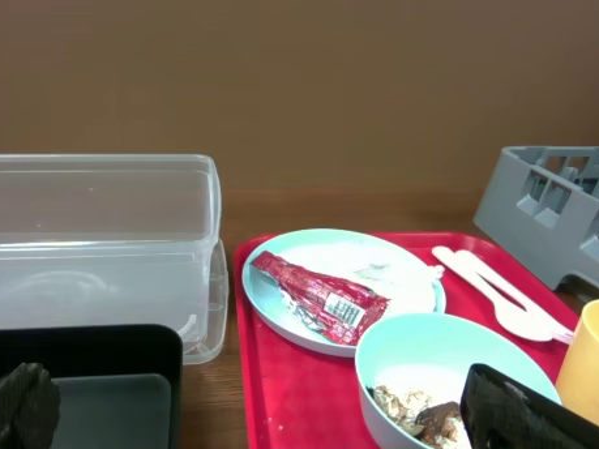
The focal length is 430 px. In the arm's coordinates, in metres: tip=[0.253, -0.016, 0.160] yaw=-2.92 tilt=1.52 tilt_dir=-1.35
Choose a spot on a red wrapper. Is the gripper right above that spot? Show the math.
Red wrapper: pixel (342, 307)
Going straight down, the gripper lands: below the image
Error right in the image ≈ 0.075 m
Error up in the image ≈ 0.210 m
Image right, in the arm's axes = (cos(yaw), sin(yaw)) = (cos(-2.92), sin(-2.92)) = (-0.976, -0.220)
Image up, in the arm's axes = (-sin(yaw), cos(yaw)) = (0.220, -0.976)
Move = error right × image right + error up × image up = 0.075 × (-0.976, -0.220) + 0.210 × (0.220, -0.976) = (-0.027, -0.221) m
Goal = tip + move = (0.253, -0.016) + (-0.027, -0.221) = (0.226, -0.237) m
Length of the move = √((-0.027)² + (-0.221)²) = 0.223 m
Lined up (within 0.02 m)? 0.223 ≥ 0.02, so no
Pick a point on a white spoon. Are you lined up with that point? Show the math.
White spoon: pixel (516, 320)
Going straight down, the gripper lands: below the image
Error right in the image ≈ 0.233 m
Error up in the image ≈ 0.221 m
Image right, in the arm's axes = (cos(yaw), sin(yaw)) = (cos(-2.92), sin(-2.92)) = (-0.976, -0.220)
Image up, in the arm's axes = (-sin(yaw), cos(yaw)) = (0.220, -0.976)
Move = error right × image right + error up × image up = 0.233 × (-0.976, -0.220) + 0.221 × (0.220, -0.976) = (-0.179, -0.267) m
Goal = tip + move = (0.253, -0.016) + (-0.179, -0.267) = (0.074, -0.283) m
Length of the move = √((-0.179)² + (-0.267)²) = 0.321 m
Lined up (within 0.02 m)? 0.321 ≥ 0.02, so no
